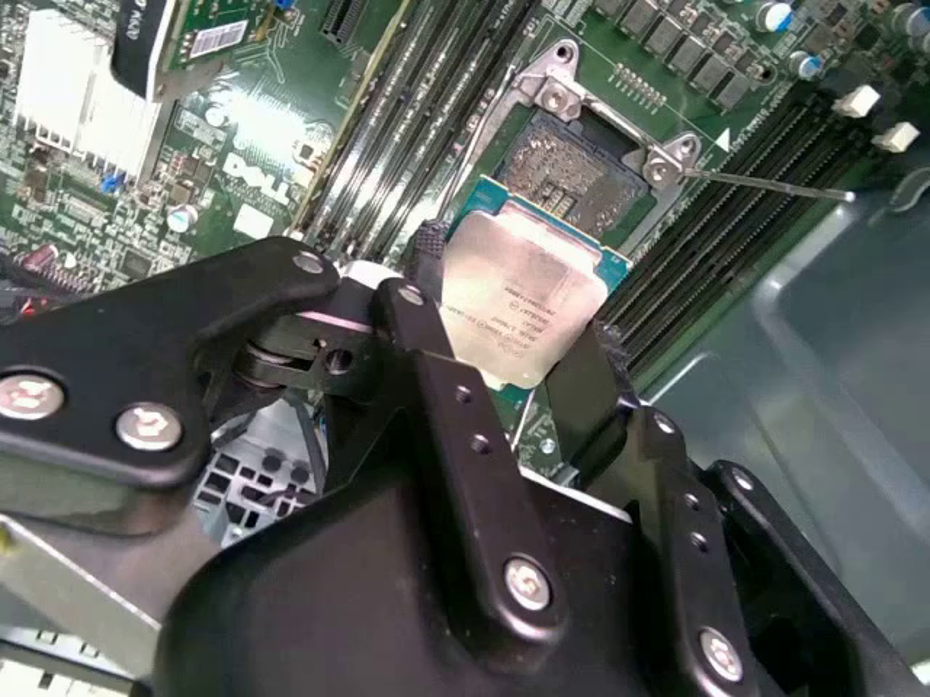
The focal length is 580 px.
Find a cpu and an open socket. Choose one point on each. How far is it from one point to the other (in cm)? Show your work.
Cpu: pixel (536, 291), depth ≈ 14.3 cm
Open socket: pixel (581, 156), depth ≈ 20.8 cm
Offset across the image ≈ 6.0 cm
Depth offset = 20.8 - 14.3 = 6.5 cm
Total distance = √(offset across the image² + depth offset²) = √(6.0² + 6.5²) = 8.8 cm
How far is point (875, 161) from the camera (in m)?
0.204
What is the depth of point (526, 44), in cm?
19.0
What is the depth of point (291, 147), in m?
0.213
